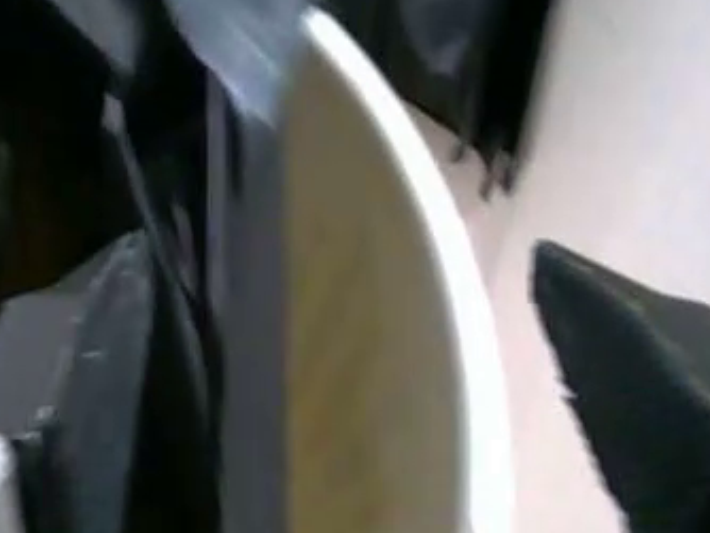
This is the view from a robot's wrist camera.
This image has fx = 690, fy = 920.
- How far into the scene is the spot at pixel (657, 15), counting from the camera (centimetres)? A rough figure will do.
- The camera is 48 cm from the spot at pixel (657, 15).
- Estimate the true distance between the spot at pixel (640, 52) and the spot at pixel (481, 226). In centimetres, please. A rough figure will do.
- Around 13 cm, point to point.
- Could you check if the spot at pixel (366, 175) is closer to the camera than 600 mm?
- yes
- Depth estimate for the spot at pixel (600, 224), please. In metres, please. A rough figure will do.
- Close to 0.51 m.
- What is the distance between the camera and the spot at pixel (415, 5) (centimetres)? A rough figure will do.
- 49 cm, roughly.
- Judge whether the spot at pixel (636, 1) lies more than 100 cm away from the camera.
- no
